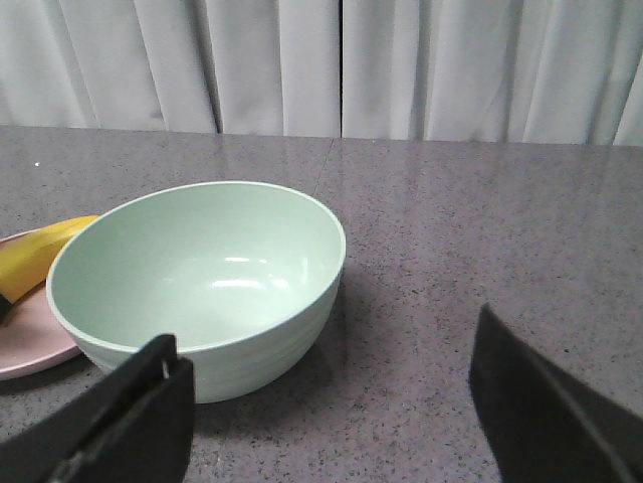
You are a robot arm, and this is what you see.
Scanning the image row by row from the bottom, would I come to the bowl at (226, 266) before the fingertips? No.
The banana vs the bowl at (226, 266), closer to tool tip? The bowl.
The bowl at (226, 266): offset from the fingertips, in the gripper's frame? 8.6 cm to the left; 11.2 cm down; 29.9 cm forward.
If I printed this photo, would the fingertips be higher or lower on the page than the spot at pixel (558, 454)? Higher.
